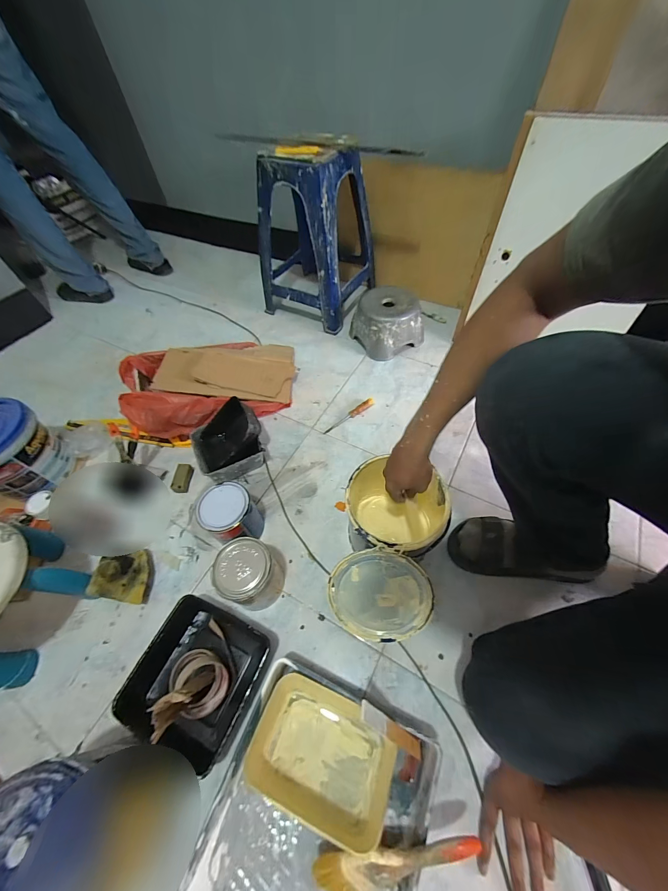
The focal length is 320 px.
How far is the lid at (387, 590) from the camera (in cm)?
54.1
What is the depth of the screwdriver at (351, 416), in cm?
90.0
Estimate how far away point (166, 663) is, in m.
0.519
